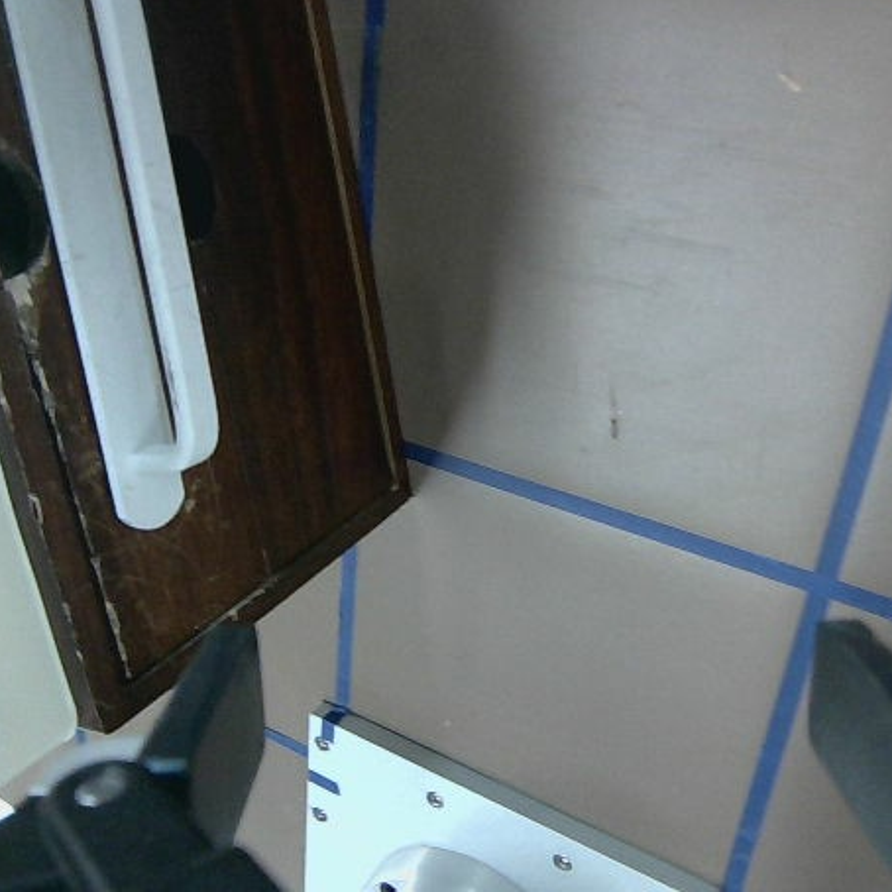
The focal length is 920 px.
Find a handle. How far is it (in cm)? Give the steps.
Pixel: (152, 435)
Endpoints: (58, 242), (179, 217)
Span in the image = √((179 − 58)² + (242 − 217)²) = 124 px
Actual span ≈ 3.8 cm
Distance = focal length × actual span ÷ span in the image = 920 × 3.8 ÷ 124 = 28.2 cm
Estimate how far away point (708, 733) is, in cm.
44.7
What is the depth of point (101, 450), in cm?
30.3
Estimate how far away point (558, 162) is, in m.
0.386
